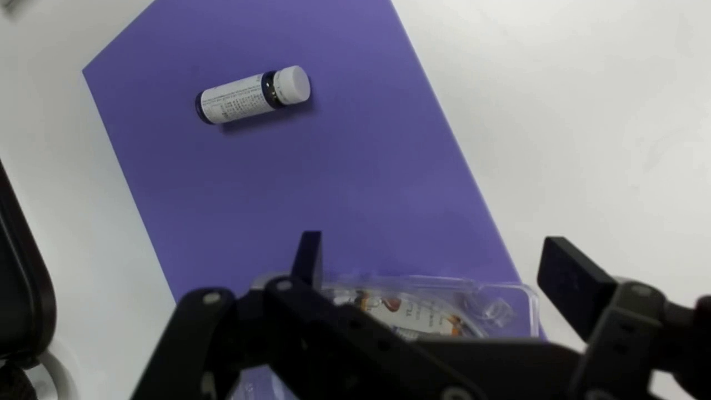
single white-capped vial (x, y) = (244, 99)
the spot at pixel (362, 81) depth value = 253 mm.
